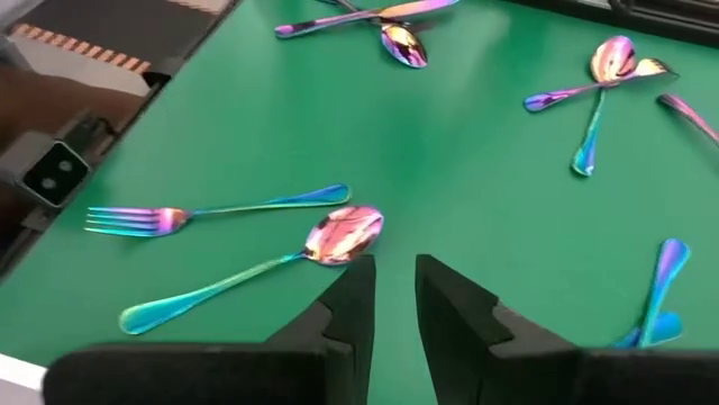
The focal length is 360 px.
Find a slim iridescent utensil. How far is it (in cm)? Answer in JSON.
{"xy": [293, 29], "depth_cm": 41.1}
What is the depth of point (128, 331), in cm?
24.7
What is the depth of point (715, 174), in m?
0.341
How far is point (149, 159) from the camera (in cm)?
32.0
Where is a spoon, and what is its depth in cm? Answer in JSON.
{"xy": [345, 232], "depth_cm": 27.4}
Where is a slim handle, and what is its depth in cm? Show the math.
Location: (146, 315)
Endpoints: (121, 326), (300, 254)
Size in pixels = √((300 − 121)² + (326 − 254)²) = 193 px
Actual size ≈ 13.2 cm
Depth = focal length × actual size ÷ size in pixels = 360 × 13.2 ÷ 193 = 24.6 cm
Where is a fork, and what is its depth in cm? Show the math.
Location: (143, 223)
Endpoints: (85, 225), (347, 201)
Size in pixels = √((347 − 85)² + (225 − 201)²) = 263 px
Actual size ≈ 20.9 cm
Depth = focal length × actual size ÷ size in pixels = 360 × 20.9 ÷ 263 = 28.6 cm
